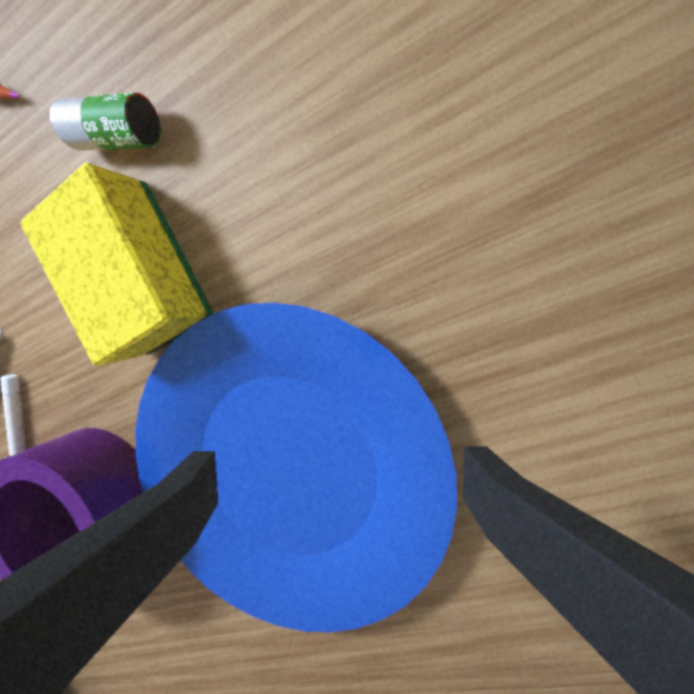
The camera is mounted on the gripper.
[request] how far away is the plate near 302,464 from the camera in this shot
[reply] 0.223 m
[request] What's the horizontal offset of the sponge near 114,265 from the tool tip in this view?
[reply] Left: 0.113 m
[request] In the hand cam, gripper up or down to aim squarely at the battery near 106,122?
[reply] Up
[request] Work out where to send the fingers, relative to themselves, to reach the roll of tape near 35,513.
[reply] Left: 0.212 m; down: 0.092 m; forward: 0.126 m
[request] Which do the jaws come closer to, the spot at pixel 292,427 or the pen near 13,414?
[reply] The spot at pixel 292,427
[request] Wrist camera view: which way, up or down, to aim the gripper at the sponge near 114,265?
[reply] Up
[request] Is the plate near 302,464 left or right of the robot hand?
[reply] Left
